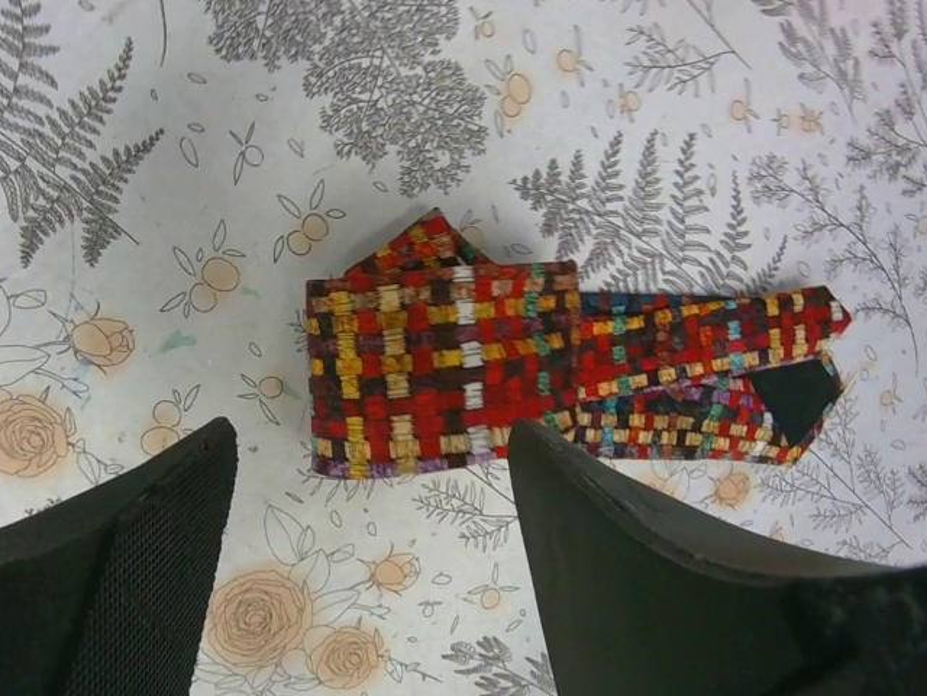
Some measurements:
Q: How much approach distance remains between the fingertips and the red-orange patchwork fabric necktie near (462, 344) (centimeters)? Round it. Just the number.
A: 4
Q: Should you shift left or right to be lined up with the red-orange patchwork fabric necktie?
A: right
